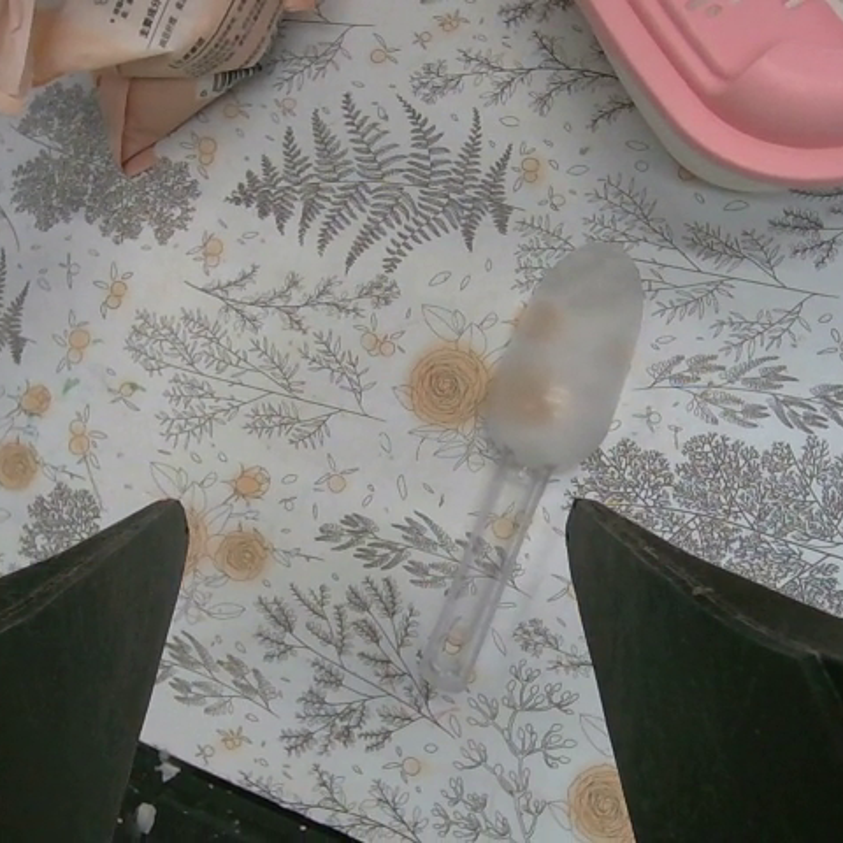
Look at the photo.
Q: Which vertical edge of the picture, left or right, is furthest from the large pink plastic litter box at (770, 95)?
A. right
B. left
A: B
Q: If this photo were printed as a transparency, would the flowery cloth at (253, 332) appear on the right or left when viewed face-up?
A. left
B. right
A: A
